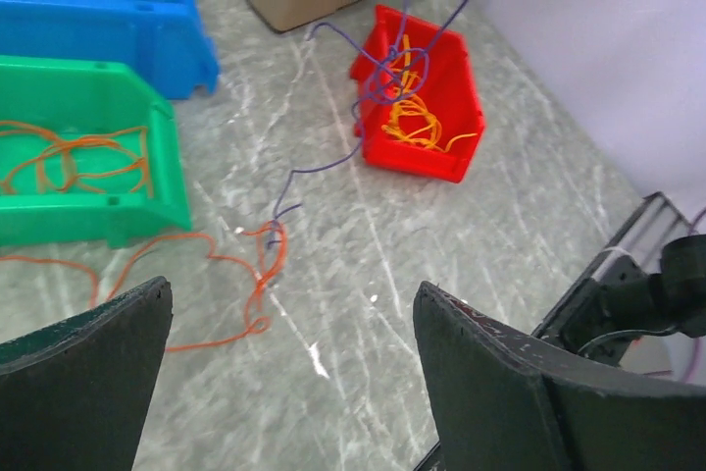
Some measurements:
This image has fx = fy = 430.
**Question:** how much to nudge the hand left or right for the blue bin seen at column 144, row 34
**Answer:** About 122 mm left.

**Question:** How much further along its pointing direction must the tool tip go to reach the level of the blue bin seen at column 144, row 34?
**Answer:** Around 240 mm forward.

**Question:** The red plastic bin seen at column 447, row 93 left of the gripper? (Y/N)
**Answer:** N

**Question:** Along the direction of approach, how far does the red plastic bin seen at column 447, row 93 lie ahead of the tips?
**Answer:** That'd be 374 mm.

